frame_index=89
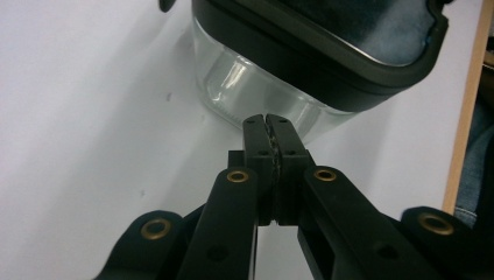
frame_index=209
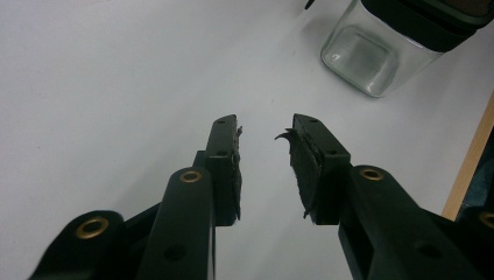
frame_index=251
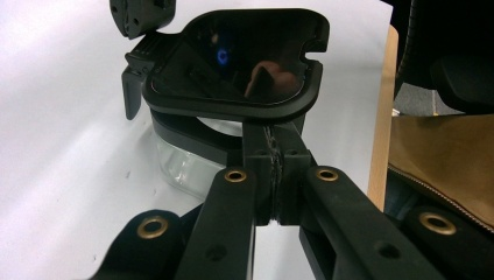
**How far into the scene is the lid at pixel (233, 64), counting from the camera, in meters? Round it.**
around 0.13 meters

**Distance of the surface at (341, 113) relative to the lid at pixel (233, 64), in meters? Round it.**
around 0.16 meters

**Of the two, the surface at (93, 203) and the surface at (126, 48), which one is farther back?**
the surface at (126, 48)

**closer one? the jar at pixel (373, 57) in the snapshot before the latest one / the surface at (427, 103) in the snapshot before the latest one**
the jar at pixel (373, 57) in the snapshot before the latest one

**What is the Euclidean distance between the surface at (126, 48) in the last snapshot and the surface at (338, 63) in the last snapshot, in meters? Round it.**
around 0.23 meters

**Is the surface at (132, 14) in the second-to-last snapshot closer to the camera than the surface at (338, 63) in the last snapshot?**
yes

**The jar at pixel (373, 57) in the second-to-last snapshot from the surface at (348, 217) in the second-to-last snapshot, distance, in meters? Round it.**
around 0.16 meters

